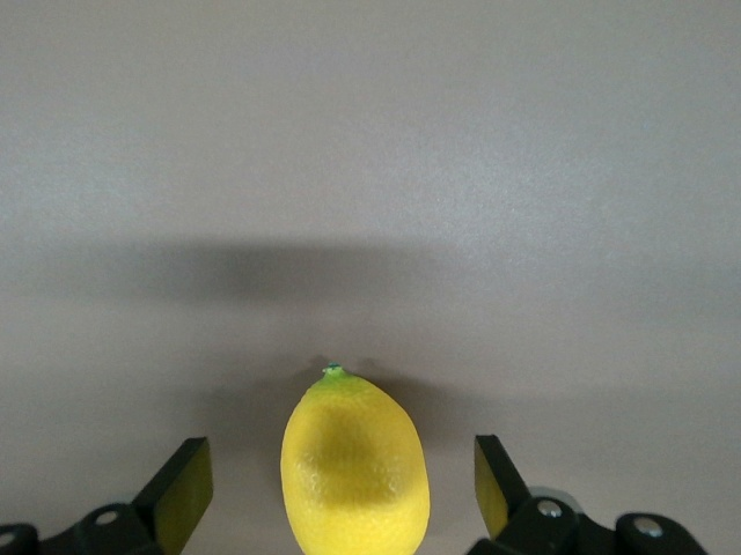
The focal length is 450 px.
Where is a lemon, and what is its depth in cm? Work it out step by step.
Position in the image: (353, 473)
Endpoints: (281, 459), (423, 459)
Span in pixels = 423 - 281 = 142 px
True span ≈ 5.8 cm
Depth = focal length * true span / span in pixels = 450 * 5.8 / 142 = 18.4 cm
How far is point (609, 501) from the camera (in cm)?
21.9
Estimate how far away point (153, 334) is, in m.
0.223
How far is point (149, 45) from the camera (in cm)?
20.9
